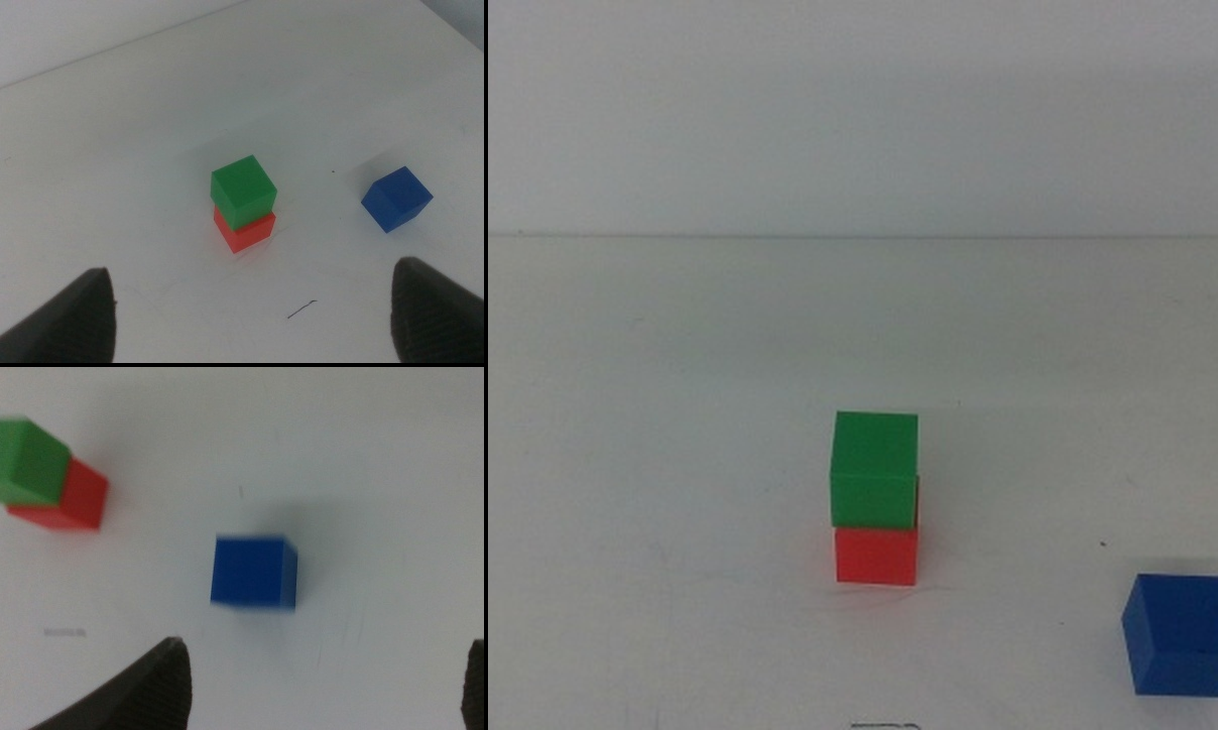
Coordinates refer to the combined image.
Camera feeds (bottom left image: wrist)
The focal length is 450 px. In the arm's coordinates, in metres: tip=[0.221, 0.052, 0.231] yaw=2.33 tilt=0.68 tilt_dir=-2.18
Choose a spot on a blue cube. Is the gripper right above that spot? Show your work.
Blue cube: at (252, 573)
Going straight down, the gripper lands at: (361, 689)
Error right in the picture ≈ -0.068 m
Error up in the picture ≈ 0.074 m
Picture right, in the arm's axes = (cos(yaw), sin(yaw)) = (cos(2.33), sin(2.33)) = (-0.688, 0.725)
Picture up, in the arm's axes = (-sin(yaw), cos(yaw)) = (-0.725, -0.688)
Move = error right · picture right + error up · picture up = -0.068 · (-0.688, 0.725) + 0.074 · (-0.725, -0.688) = (-0.007, -0.100) m
Goal = tip + move = (0.221, 0.052) + (-0.007, -0.100) = (0.214, -0.048) m
Distance to move = √((-0.007)² + (-0.100)²) = 0.100 m
Lined up (within 0.02 m)? 0.100 ≥ 0.02, so no
